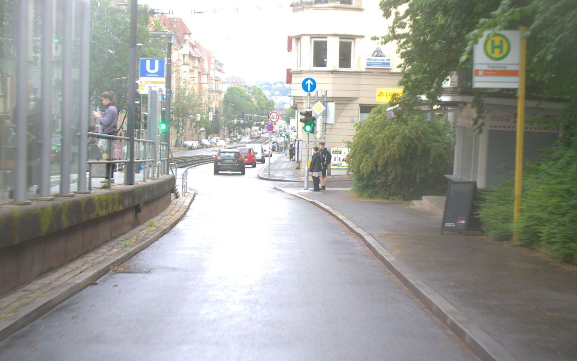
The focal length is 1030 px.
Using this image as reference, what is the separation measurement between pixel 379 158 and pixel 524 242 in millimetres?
16174

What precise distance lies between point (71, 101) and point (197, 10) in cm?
2457

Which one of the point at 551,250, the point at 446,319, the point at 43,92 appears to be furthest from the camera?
the point at 551,250

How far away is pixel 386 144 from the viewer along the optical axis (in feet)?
104

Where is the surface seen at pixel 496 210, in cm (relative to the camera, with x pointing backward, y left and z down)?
(-1807, -368, 58)

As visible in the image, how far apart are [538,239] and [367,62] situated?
36.4 m

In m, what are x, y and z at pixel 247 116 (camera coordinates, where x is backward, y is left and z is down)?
(-53.62, 2.03, -3.12)

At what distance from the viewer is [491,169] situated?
2124cm

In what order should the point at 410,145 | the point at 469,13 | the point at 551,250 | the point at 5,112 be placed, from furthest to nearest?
the point at 410,145 → the point at 469,13 → the point at 551,250 → the point at 5,112

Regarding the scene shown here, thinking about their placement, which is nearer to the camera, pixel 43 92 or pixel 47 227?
pixel 47 227

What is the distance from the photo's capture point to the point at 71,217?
41.3ft

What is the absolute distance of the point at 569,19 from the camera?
1545 centimetres

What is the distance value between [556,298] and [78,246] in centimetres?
631

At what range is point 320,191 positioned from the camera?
38.4 meters

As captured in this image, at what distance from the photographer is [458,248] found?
1649cm

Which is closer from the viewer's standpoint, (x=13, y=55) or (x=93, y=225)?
(x=13, y=55)

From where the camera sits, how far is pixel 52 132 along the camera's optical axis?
41.3 feet

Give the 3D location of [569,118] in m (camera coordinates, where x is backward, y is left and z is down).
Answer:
(-18.14, -4.98, -1.01)

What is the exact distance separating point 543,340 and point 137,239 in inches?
369

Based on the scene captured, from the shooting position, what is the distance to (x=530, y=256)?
49.2 ft

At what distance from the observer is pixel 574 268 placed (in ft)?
44.4

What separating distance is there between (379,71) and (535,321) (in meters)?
43.0

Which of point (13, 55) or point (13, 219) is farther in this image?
point (13, 55)
